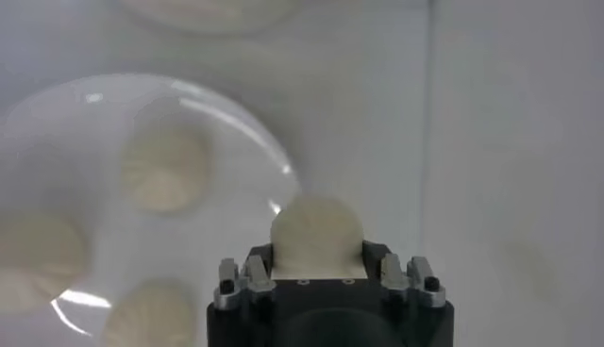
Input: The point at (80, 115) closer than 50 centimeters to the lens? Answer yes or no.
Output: yes
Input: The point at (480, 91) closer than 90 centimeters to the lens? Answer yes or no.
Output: yes
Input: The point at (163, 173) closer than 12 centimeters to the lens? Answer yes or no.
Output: no
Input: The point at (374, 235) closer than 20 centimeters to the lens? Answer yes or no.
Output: no
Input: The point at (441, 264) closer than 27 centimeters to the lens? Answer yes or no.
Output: no
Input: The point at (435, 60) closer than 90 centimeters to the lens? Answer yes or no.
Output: yes
